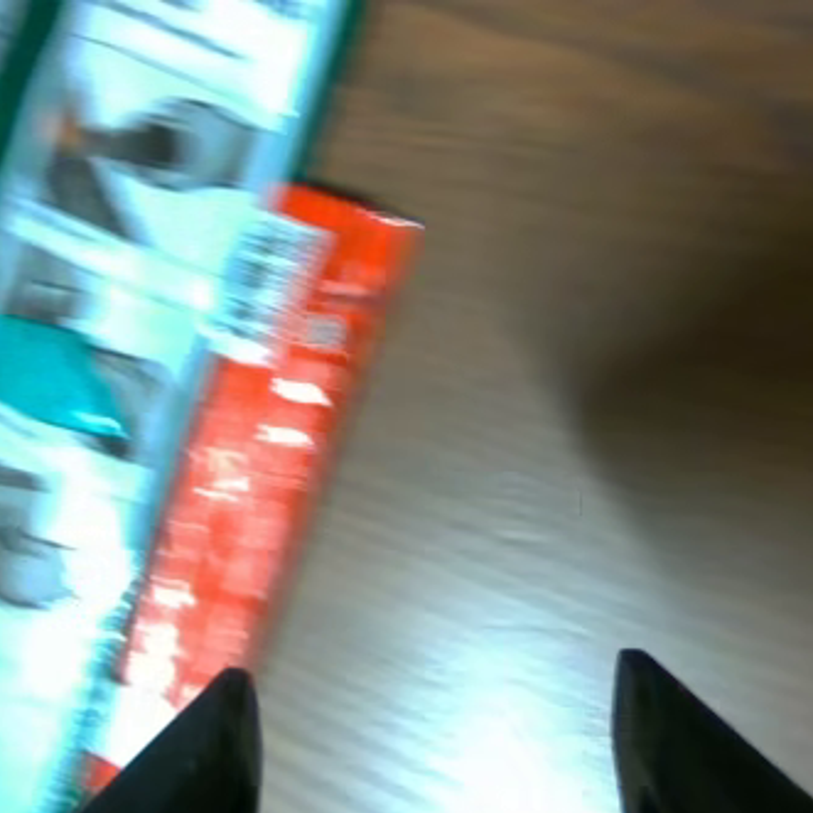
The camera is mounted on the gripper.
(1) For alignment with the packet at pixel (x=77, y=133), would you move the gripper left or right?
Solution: left
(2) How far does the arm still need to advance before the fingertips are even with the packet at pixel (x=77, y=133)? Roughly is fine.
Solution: approx. 12 cm
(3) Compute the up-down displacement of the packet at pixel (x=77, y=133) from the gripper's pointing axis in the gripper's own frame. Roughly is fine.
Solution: up 6 cm
